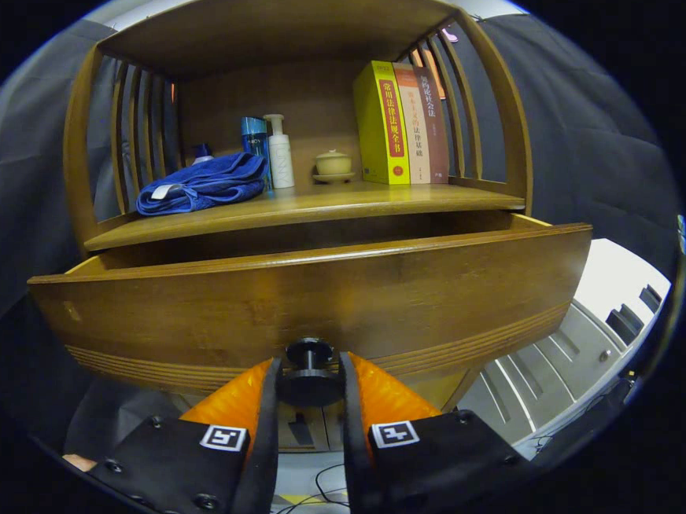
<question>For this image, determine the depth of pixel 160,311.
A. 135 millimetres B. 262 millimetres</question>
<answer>A</answer>
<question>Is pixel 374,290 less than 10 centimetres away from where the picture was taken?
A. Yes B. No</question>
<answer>B</answer>
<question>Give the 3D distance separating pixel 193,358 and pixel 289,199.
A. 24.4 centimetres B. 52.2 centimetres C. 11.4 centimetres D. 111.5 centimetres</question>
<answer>A</answer>
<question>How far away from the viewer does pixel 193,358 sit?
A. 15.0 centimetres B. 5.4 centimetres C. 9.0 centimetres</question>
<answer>A</answer>
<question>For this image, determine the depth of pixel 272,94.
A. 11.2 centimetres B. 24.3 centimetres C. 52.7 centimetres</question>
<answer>C</answer>
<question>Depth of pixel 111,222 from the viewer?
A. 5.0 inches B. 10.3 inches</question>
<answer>B</answer>
